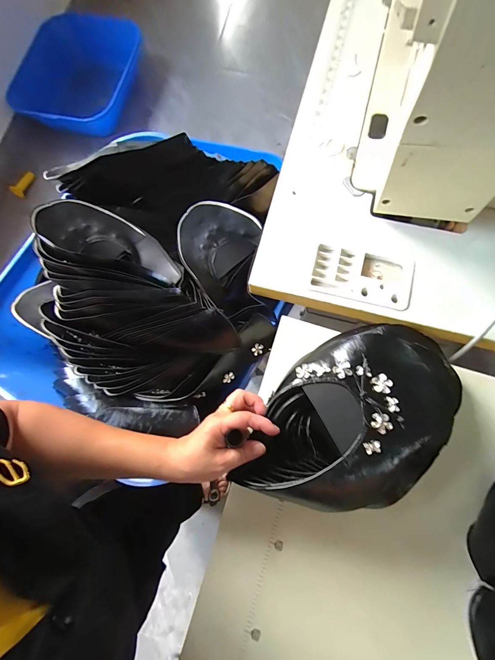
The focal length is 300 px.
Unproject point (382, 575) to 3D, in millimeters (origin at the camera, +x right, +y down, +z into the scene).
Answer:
(168, 305, 374)

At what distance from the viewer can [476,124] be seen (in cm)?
29.7

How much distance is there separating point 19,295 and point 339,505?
62.5 cm

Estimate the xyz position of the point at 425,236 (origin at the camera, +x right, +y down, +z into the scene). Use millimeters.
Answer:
(268, -141, 454)

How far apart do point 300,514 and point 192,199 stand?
51.5 cm

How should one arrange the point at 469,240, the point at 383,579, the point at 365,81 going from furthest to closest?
1. the point at 365,81
2. the point at 469,240
3. the point at 383,579

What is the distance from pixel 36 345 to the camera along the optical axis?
63.5 centimetres

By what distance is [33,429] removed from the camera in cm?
32.5

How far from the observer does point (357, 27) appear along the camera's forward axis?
1.783 feet

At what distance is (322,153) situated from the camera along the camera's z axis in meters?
0.494

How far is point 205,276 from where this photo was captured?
52.6 cm

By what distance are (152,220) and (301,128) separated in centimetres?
29.4

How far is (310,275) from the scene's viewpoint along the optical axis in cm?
44.7

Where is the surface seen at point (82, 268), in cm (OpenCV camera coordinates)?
(-23.4, -8.7, 42.7)

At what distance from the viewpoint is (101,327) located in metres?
0.429

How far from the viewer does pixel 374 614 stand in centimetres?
36.1

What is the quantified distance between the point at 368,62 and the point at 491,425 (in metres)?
0.614

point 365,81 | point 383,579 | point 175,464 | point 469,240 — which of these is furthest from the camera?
point 365,81

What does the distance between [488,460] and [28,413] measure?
56.5 cm

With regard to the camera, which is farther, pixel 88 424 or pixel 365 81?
pixel 365 81

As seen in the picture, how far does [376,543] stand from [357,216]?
45.7 cm

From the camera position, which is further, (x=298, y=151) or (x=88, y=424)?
(x=298, y=151)

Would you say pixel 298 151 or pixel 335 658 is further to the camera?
pixel 298 151
